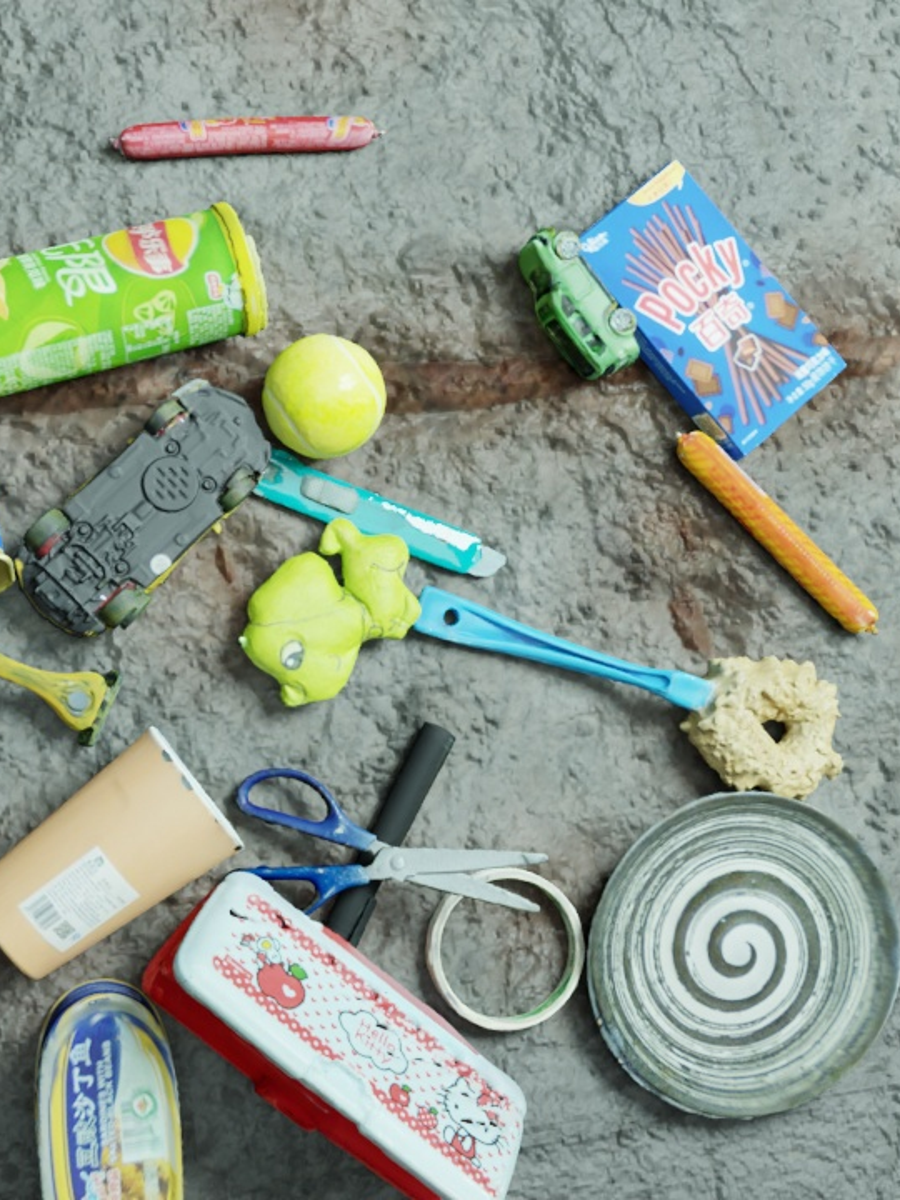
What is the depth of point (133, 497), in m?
0.784
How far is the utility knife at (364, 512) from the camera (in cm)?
83.9
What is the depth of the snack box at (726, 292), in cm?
87.8
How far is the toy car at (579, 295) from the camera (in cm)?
85.6
